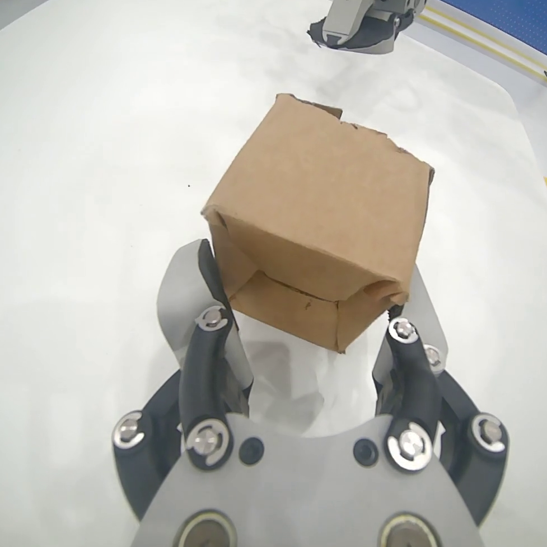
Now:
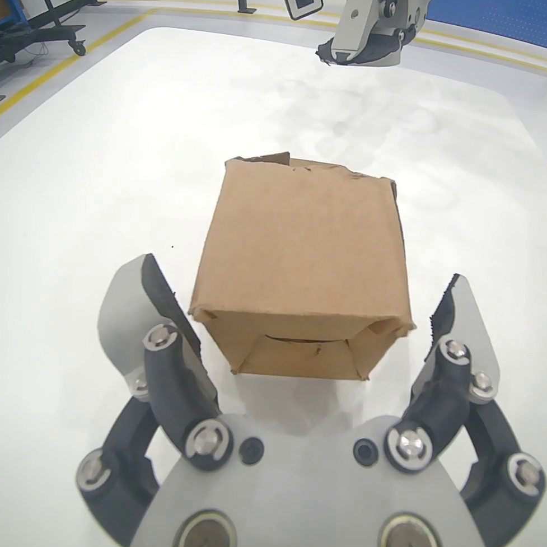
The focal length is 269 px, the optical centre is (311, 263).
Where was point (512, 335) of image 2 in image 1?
[495, 309]
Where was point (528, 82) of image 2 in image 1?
[519, 84]
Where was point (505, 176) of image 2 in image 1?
[503, 169]
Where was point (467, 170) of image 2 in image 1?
[471, 156]
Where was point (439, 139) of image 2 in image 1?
[449, 121]
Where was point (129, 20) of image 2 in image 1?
out of view
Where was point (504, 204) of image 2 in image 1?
[499, 194]
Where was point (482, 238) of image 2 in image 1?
[478, 222]
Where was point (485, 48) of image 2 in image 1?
[486, 41]
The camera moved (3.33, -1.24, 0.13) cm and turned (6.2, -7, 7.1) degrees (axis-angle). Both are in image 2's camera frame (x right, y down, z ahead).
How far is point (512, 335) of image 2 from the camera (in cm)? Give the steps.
Match in image 1: (495, 309)
Lens distortion: too large to triangulate
Estimated depth ≈ 18.3 cm
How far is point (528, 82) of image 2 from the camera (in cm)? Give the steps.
Match in image 1: (519, 84)
Lens distortion: too large to triangulate
Estimated depth ≈ 200.1 cm
